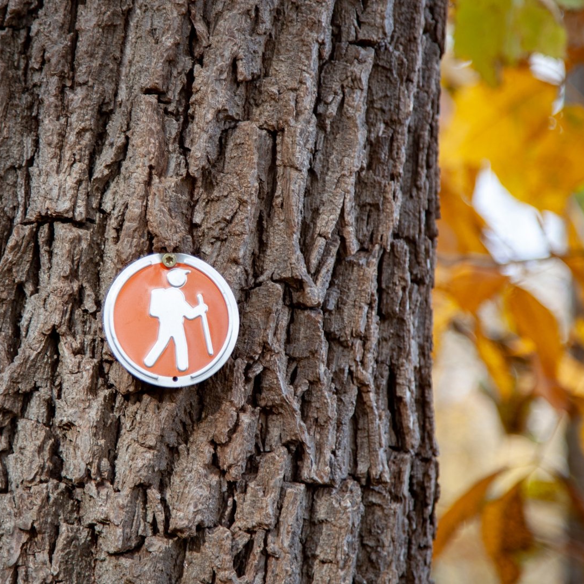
Q: To grasp the round trail marker, what opening width is needed? Report lengths in mm.
A: 86 millimeters
Q: Along the viewing direction, how far away is the round trail marker? Report lengths in mm.
A: 491 millimeters
